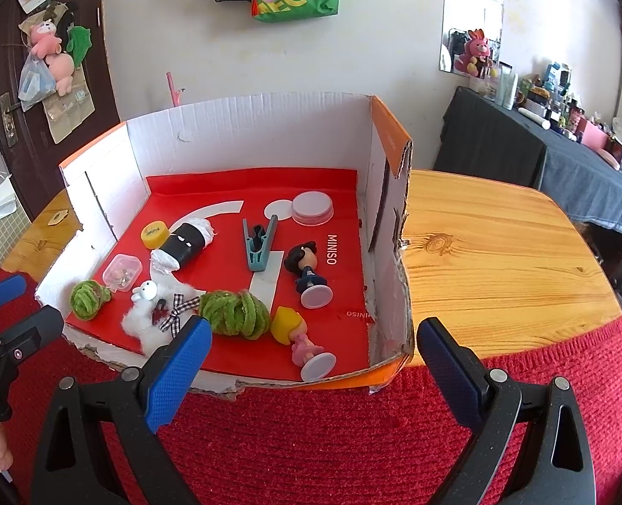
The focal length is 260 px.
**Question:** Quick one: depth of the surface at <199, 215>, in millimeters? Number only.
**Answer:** 258

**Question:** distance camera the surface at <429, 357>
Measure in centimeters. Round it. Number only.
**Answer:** 9

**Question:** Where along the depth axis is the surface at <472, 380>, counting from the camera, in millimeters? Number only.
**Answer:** 62

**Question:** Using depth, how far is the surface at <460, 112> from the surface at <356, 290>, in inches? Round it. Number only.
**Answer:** 42

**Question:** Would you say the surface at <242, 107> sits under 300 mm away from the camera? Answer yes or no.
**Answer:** Yes.

